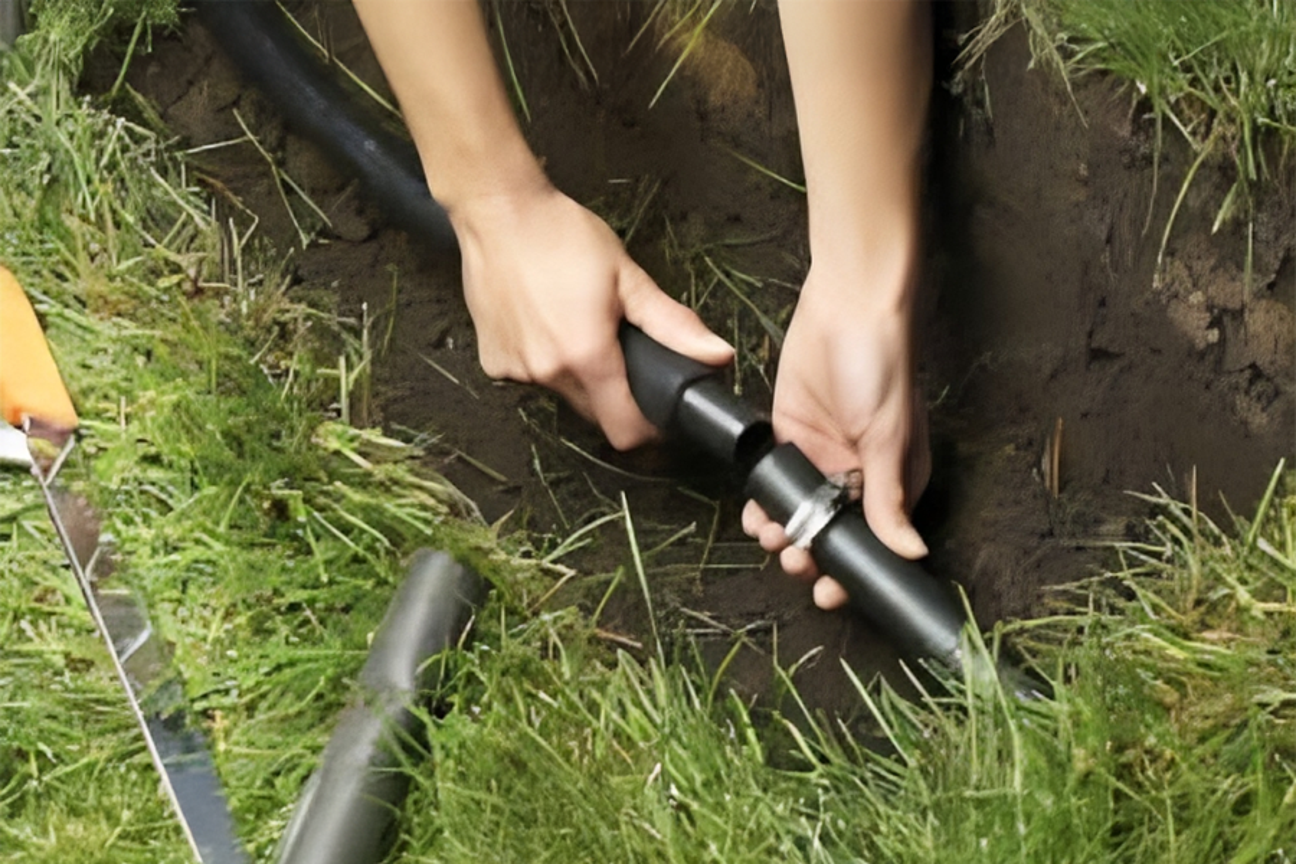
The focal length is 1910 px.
How far away does the metal clamp sit from the point where this was shot?
Answer:
96.5 centimetres
Range to the spot at pixel 271,460?
Answer:
104.0 centimetres
From this vantage point, how far off is the spot at pixel 795,432?
Answer:
97.6 centimetres
Along the viewing direction, how far away is the spot at pixel 274,343?
Answer:
105.6 centimetres
the spot at pixel 880,478 further than 50 centimetres from cam
Answer:
yep
From the metal clamp at 822,507, how far is the spot at pixel 795,432?
Answer:
4.2 centimetres
